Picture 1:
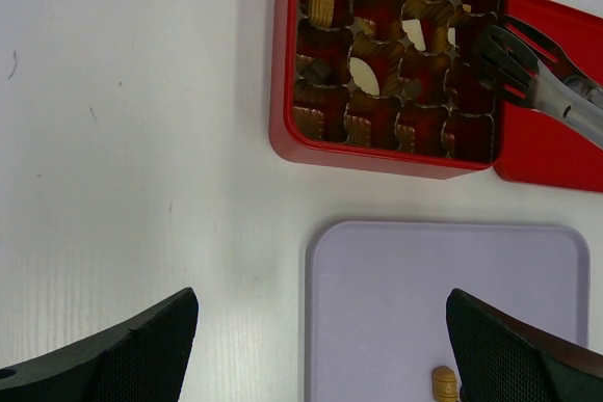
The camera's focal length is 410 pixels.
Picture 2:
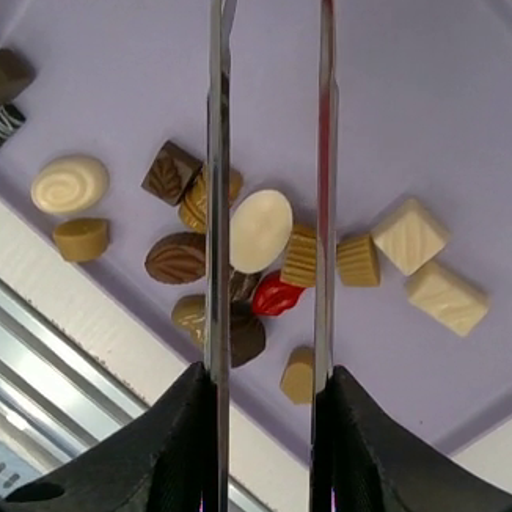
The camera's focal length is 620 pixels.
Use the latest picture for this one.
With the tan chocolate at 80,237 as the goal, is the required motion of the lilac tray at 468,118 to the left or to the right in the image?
left
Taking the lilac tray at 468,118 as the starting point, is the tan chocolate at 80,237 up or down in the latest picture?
down
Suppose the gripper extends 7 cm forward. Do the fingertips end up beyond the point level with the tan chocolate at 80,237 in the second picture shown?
no
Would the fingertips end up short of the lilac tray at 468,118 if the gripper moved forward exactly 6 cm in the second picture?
yes
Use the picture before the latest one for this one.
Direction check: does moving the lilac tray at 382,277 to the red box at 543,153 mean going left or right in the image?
right
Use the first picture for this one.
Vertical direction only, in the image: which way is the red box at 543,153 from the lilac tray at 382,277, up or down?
up
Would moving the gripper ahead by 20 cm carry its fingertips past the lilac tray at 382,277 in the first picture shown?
yes
